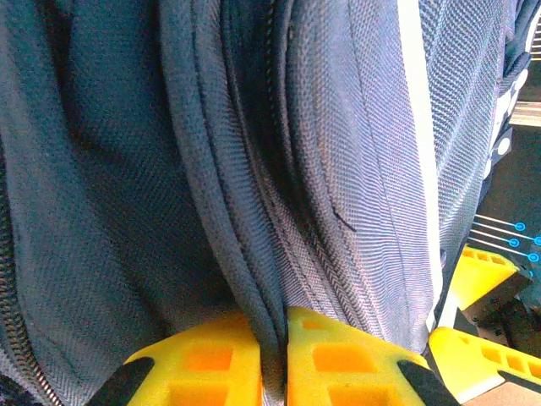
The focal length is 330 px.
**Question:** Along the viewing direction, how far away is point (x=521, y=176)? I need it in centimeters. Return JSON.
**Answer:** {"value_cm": 72.5}

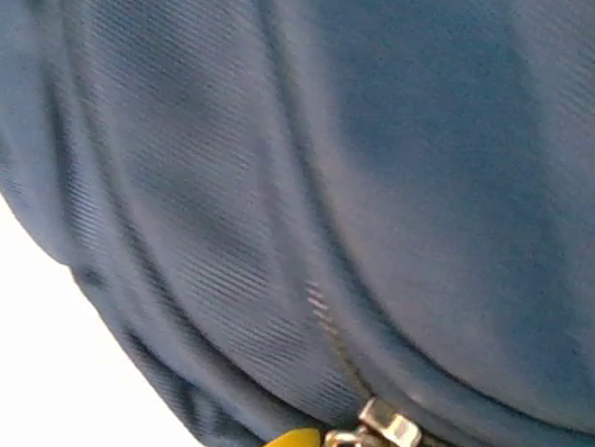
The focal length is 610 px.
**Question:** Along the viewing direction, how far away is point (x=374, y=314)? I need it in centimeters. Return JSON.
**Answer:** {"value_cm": 8.0}

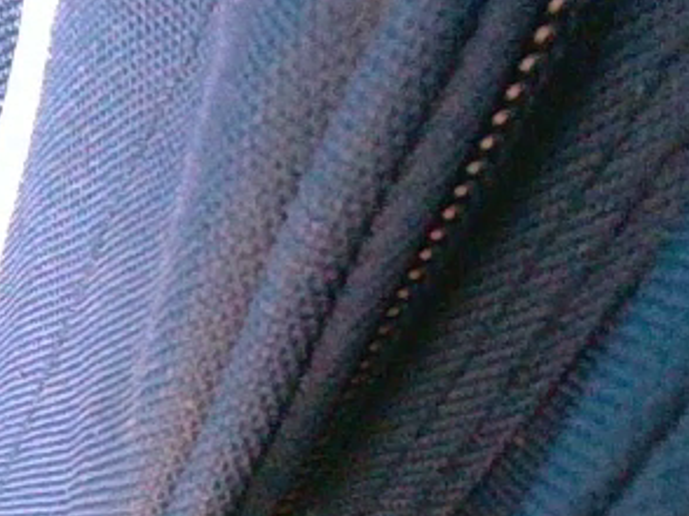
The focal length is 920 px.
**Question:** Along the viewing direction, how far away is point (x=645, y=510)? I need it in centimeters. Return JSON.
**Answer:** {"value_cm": 6.0}

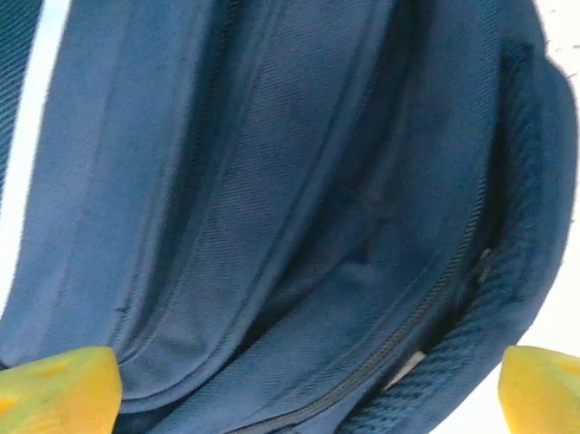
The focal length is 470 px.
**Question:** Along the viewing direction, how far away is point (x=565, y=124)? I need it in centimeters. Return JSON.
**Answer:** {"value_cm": 13.7}

